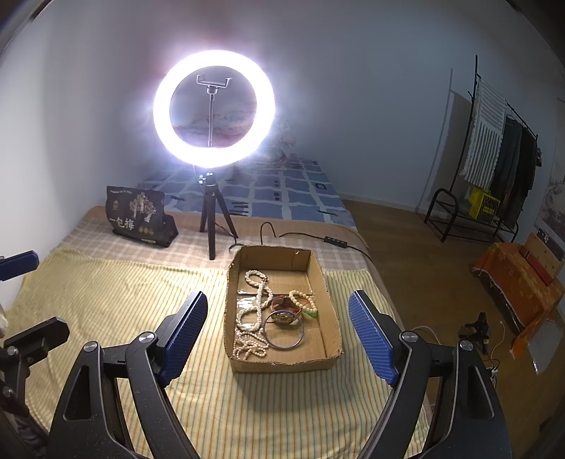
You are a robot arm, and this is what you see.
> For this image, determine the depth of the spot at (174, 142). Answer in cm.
41 centimeters.
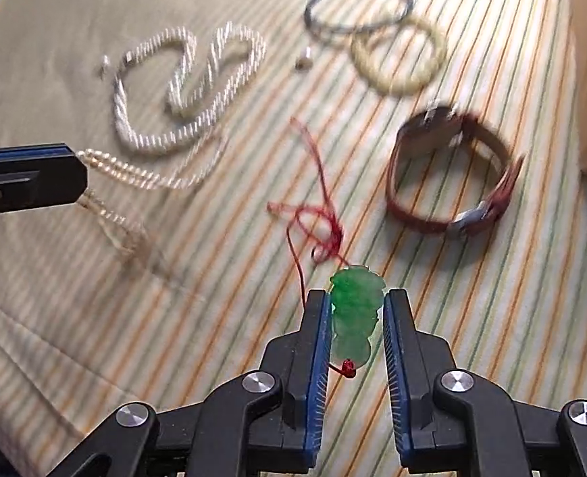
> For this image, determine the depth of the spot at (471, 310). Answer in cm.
16 centimeters.
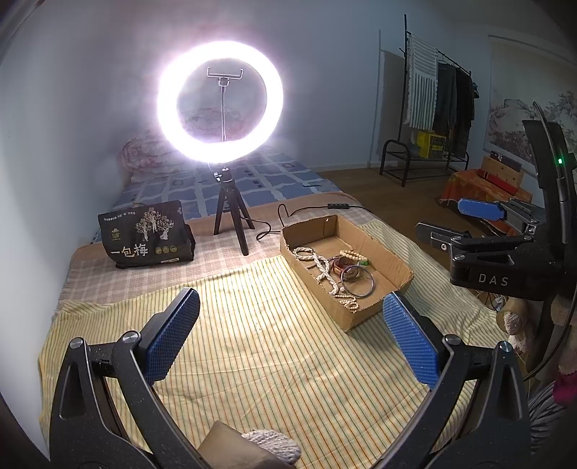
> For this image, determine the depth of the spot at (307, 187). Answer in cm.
89 centimeters.
